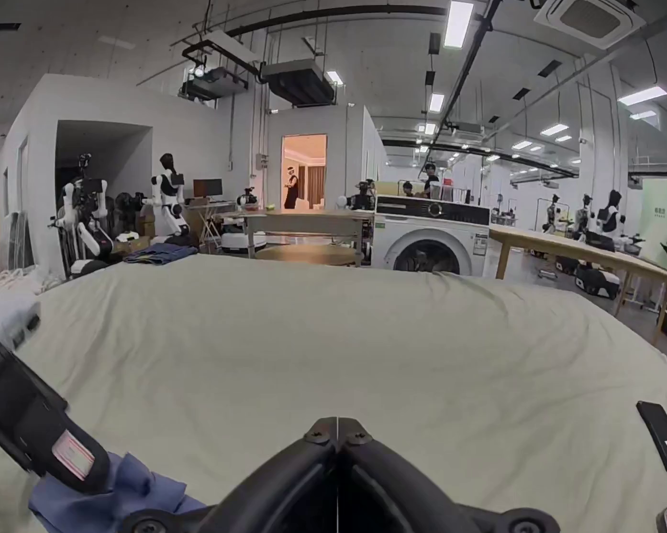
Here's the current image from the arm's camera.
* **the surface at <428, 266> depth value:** 1.359 m
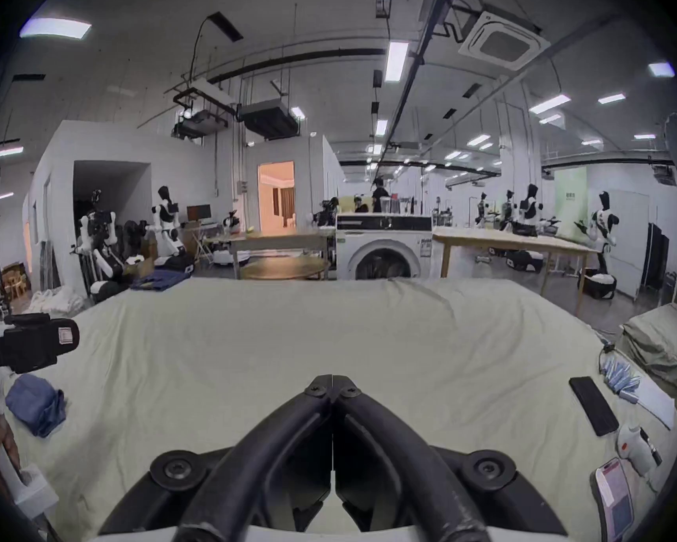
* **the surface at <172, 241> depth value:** 3.049 m
